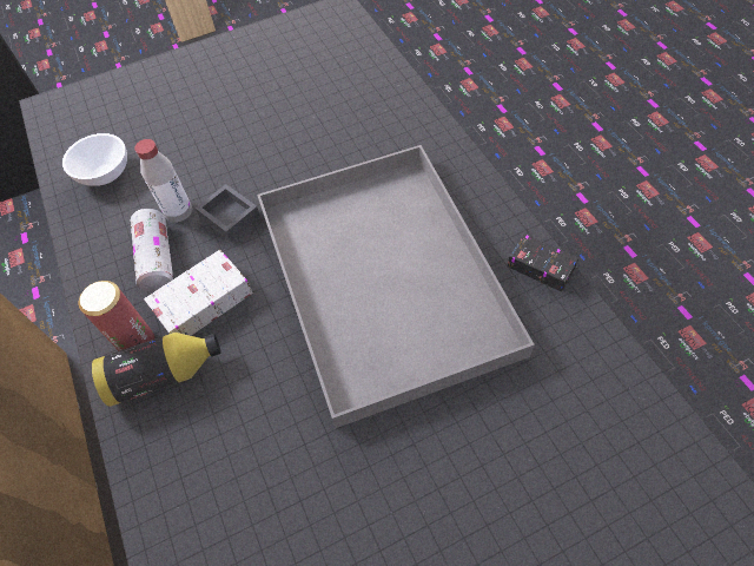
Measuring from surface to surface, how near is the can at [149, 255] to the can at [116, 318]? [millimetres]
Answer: 53
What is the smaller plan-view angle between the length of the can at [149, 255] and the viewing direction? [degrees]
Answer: 12
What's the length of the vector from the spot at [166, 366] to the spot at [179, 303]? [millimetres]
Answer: 110
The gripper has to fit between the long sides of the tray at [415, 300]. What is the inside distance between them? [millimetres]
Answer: 278
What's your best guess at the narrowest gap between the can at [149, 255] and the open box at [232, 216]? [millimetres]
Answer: 51
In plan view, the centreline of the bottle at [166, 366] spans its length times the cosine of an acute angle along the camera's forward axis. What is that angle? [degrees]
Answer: 75
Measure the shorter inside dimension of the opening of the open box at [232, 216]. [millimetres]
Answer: 52
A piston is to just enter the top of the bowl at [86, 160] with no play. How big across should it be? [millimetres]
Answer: 98
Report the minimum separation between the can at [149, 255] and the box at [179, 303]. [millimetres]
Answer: 13
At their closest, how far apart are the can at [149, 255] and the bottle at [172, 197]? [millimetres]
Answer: 8
